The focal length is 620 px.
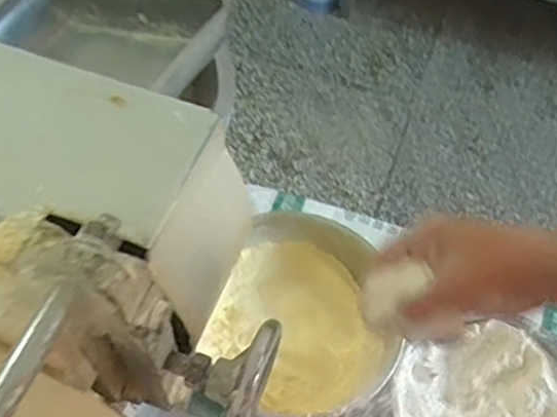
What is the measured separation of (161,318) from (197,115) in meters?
0.12

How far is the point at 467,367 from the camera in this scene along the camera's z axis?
723 mm

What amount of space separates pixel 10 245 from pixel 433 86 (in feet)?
5.60

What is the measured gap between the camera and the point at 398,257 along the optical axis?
1.287ft

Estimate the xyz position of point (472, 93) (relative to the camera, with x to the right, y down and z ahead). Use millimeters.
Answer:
(595, -352, 1875)

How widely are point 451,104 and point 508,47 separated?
0.35 metres

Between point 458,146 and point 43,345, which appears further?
point 458,146

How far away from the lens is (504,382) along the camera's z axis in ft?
2.34

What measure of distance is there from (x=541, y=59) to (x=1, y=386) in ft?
6.84

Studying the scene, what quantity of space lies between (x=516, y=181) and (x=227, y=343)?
4.110 ft

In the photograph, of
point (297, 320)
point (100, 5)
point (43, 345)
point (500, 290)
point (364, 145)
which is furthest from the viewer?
point (364, 145)

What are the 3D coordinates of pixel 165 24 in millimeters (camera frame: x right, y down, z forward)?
(-171, -281, 956)

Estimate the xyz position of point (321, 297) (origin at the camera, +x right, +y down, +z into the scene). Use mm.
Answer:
(54, 111, 766)

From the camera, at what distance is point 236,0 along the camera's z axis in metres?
2.05

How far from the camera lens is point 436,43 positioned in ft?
6.52

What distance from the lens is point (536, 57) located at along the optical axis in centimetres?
200.6

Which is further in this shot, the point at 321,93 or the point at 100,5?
the point at 321,93

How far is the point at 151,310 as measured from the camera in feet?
1.08

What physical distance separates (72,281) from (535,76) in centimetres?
197.3

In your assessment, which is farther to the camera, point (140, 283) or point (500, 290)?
point (500, 290)

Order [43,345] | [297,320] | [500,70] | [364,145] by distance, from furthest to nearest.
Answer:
[500,70] → [364,145] → [297,320] → [43,345]

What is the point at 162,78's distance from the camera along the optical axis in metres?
0.86

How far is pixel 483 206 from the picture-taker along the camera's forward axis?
166.1 cm
